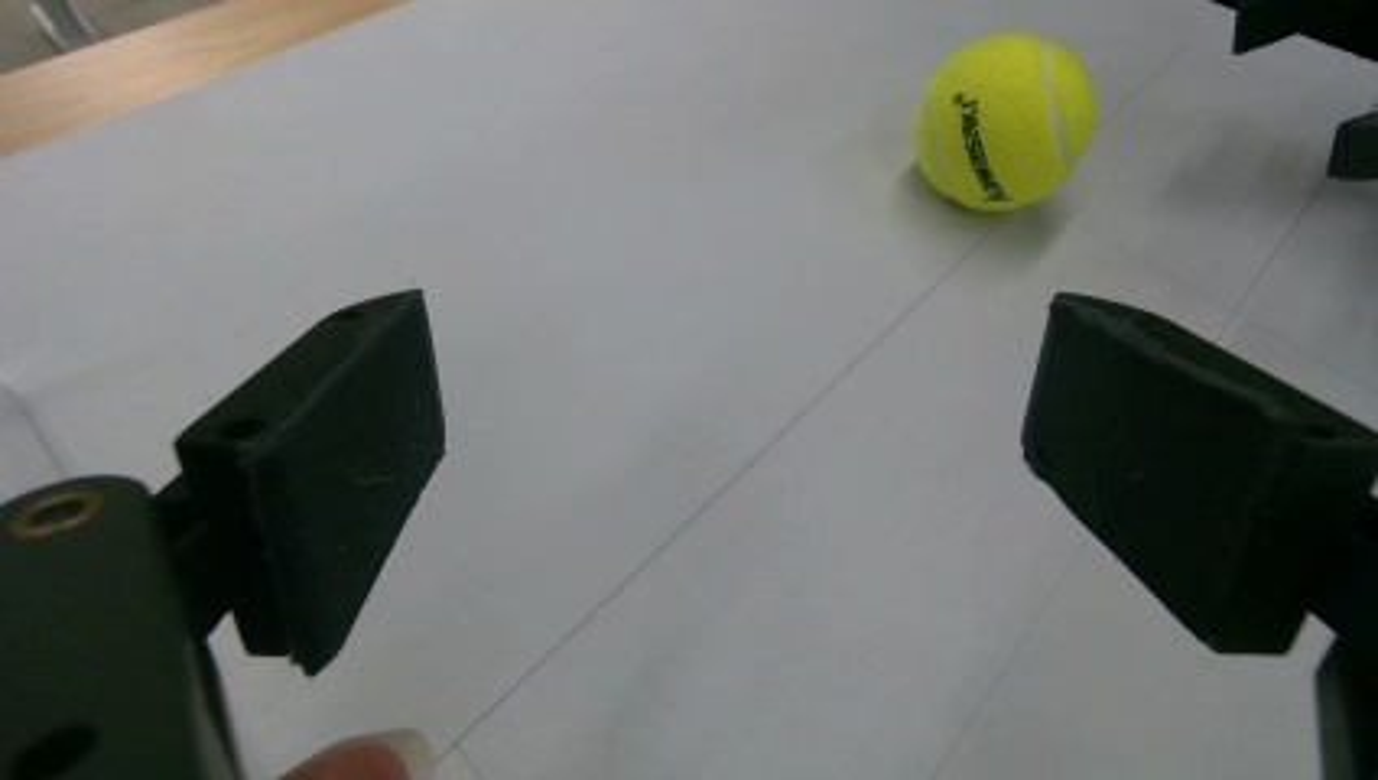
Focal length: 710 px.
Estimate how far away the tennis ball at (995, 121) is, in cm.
25.5
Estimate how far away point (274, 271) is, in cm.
25.3
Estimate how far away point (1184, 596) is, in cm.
7.4
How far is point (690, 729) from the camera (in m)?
0.176
